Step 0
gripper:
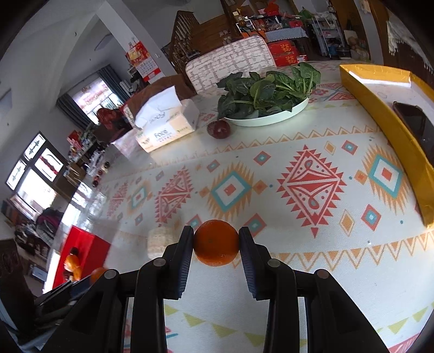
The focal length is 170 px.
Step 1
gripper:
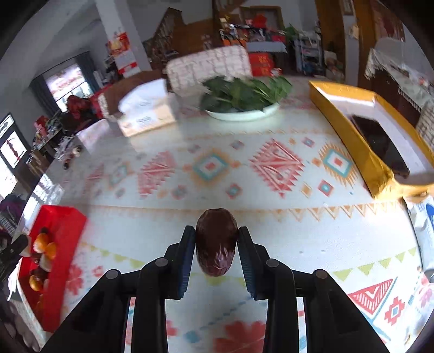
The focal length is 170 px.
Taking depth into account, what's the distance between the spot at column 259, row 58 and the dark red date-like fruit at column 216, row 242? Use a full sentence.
Measured in 3D, the distance from the spot at column 259, row 58 to the dark red date-like fruit at column 216, row 242 is 85.8 inches.
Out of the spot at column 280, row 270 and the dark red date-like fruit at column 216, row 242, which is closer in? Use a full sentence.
In the comparison between the spot at column 280, row 270 and the dark red date-like fruit at column 216, row 242, the closer to the camera is the spot at column 280, row 270.
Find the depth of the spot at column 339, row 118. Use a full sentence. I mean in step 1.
In camera coordinates, the spot at column 339, row 118 has a depth of 7.6 inches.
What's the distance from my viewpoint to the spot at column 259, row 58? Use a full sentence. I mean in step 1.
The spot at column 259, row 58 appears at a camera distance of 59.2 inches.
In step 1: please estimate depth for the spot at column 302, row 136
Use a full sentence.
The spot at column 302, row 136 lies at roughly 9.2 inches from the camera.
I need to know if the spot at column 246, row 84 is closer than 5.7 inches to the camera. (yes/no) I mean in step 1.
No.
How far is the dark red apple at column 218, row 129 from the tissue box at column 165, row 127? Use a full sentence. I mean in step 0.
In the real scene, the dark red apple at column 218, row 129 and the tissue box at column 165, row 127 are separated by 5.4 inches, point to point.
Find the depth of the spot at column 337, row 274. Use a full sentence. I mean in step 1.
The depth at the spot at column 337, row 274 is 4.2 inches.
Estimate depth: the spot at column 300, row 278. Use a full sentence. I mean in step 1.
The z-distance from the camera to the spot at column 300, row 278 is 2.5 inches.
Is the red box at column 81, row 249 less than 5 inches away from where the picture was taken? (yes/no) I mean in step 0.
No.
